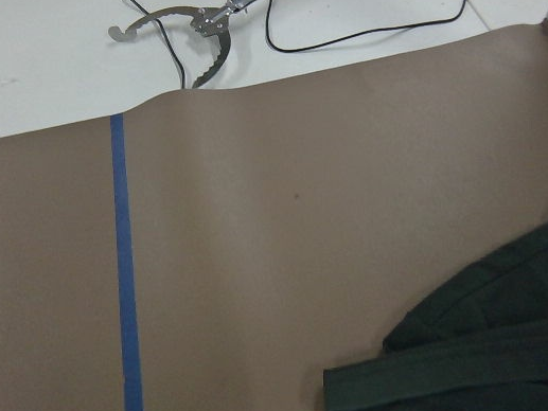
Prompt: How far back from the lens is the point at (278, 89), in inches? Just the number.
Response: 15.2

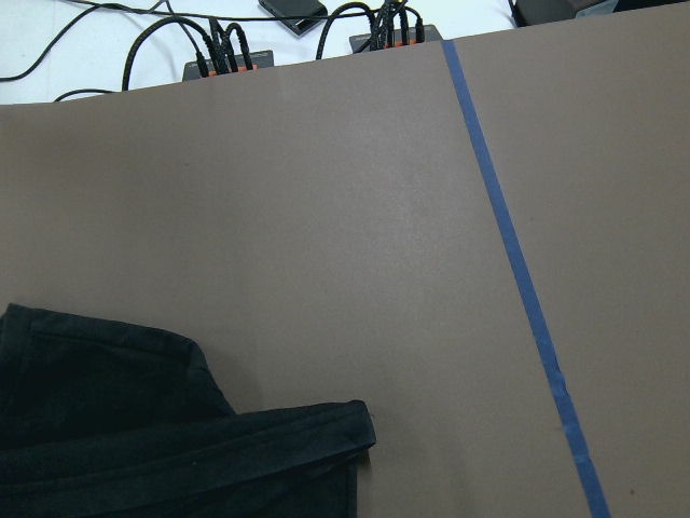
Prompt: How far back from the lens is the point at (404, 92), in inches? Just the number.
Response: 15.4

